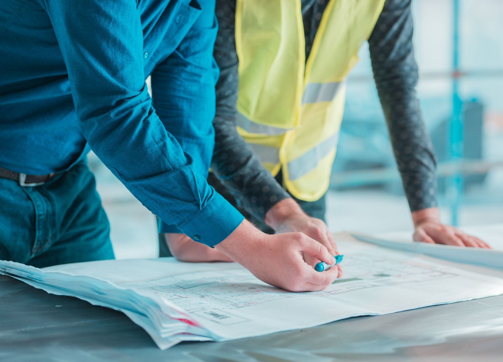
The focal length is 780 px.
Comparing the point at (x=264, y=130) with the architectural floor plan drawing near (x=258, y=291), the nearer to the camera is the architectural floor plan drawing near (x=258, y=291).
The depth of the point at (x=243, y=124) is 1.82 meters.
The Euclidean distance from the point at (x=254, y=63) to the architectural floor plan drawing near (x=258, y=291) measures 0.66 meters.
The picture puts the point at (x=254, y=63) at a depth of 1.75 meters.
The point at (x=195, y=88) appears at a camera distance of 1.53 meters.
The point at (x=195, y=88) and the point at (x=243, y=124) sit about 0.31 meters from each other.
